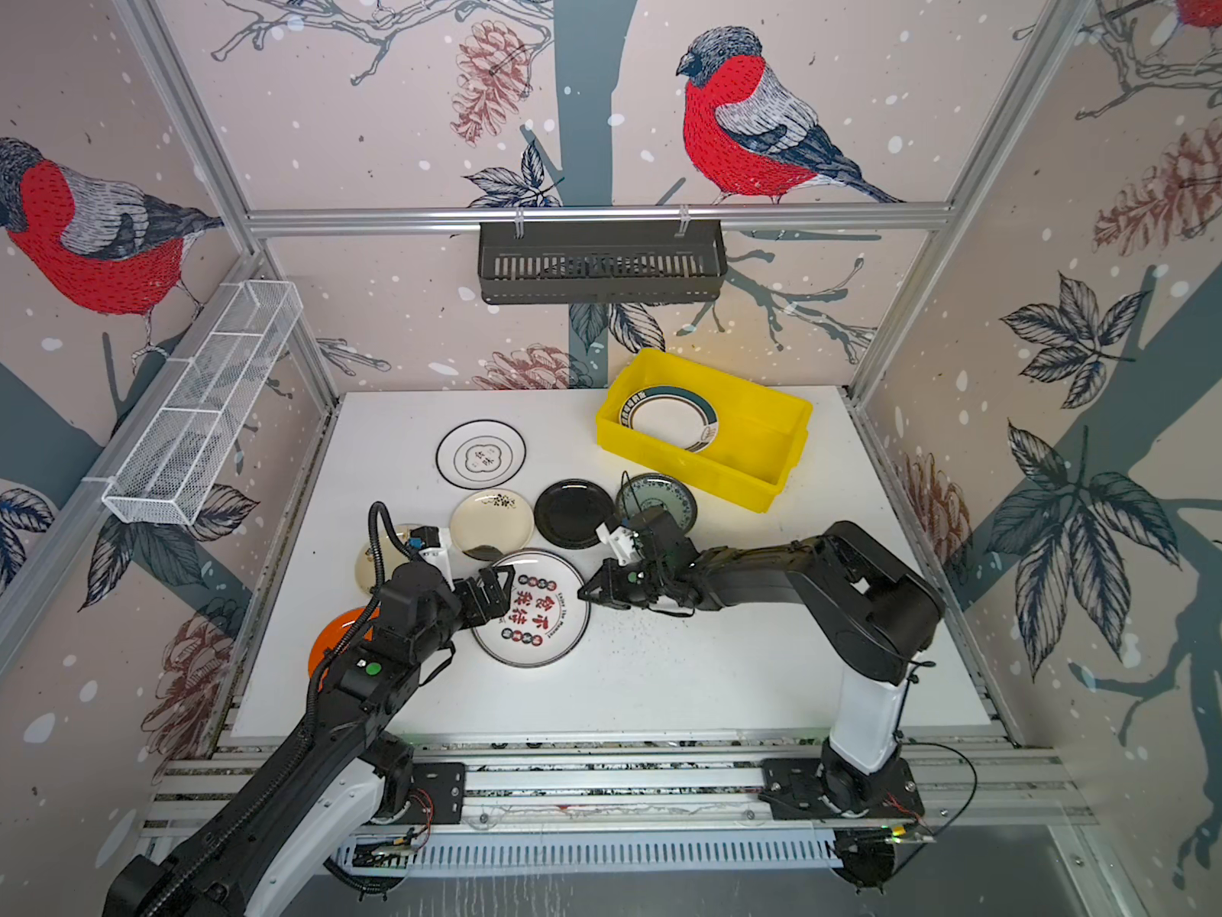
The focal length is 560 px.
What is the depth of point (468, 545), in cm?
99.1
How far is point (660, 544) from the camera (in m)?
0.766
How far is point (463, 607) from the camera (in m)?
0.728
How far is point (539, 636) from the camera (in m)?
0.884
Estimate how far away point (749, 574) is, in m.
0.635
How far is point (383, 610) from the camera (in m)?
0.617
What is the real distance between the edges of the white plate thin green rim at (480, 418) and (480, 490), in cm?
16.6
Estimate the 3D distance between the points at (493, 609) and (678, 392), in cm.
67.2
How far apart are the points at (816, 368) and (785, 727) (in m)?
0.758
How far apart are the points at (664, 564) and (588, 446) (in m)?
0.430
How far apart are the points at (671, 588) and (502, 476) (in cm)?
45.4
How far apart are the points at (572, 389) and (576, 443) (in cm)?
18.6
